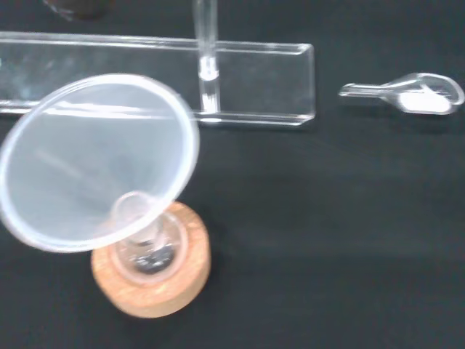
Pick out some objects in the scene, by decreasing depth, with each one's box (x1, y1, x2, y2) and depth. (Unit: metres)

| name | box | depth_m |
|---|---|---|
| clear acrylic stand | [0, 0, 315, 127] | 0.428 |
| clear plastic scoop | [339, 73, 465, 115] | 0.405 |
| dark round object | [134, 245, 175, 275] | 0.308 |
| round wooden stand | [92, 202, 211, 318] | 0.300 |

